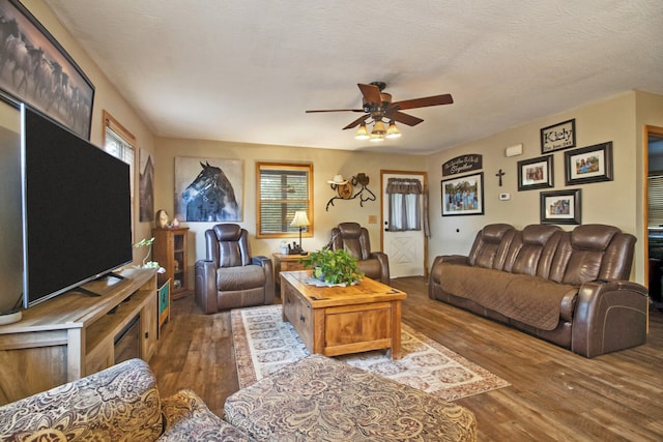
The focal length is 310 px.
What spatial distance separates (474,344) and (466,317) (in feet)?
2.66

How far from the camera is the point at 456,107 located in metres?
3.47

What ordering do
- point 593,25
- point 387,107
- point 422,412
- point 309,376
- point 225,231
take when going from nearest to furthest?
point 422,412 → point 309,376 → point 593,25 → point 387,107 → point 225,231

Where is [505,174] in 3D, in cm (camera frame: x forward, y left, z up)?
(446, -249, 67)

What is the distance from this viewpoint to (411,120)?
9.81ft

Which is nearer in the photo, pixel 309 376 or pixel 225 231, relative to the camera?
pixel 309 376

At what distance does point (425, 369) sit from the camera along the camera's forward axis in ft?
7.77

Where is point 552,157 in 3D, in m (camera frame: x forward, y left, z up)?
(3.81, -2.71, 0.77)

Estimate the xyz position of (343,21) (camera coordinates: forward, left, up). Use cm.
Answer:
(194, -7, 124)

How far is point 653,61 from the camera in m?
2.49

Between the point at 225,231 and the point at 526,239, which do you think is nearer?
the point at 526,239

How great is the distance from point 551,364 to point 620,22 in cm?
244

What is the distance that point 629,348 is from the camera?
108 inches

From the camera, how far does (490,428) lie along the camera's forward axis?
1.71m

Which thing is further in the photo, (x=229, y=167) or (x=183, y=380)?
(x=229, y=167)

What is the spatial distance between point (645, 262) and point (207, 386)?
13.7 feet

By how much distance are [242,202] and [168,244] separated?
4.48 ft

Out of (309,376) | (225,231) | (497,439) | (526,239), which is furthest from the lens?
(225,231)

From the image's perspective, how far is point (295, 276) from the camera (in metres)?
3.30

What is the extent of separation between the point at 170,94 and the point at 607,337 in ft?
14.8

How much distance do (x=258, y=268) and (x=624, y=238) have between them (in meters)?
3.89

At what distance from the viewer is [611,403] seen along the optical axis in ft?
6.34

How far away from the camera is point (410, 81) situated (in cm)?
279
